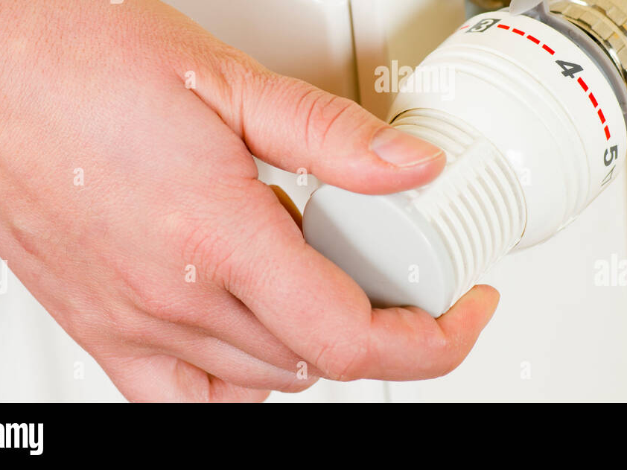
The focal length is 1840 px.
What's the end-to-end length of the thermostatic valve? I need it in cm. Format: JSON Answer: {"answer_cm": 7.6}
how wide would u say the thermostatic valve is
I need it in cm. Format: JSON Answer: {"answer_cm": 4.8}
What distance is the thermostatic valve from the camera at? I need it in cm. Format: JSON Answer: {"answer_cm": 41.3}
